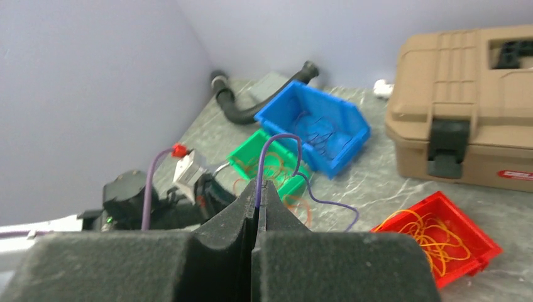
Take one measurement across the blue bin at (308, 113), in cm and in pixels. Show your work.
Physical size ~ 25.2 cm
Opposite edges: (279, 93), (355, 155)
Size in pixels = sqrt((355 - 279)**2 + (155 - 93)**2) = 98 px
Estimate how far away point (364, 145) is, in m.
0.67
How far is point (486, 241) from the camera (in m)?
0.40
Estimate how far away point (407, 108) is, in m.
0.43
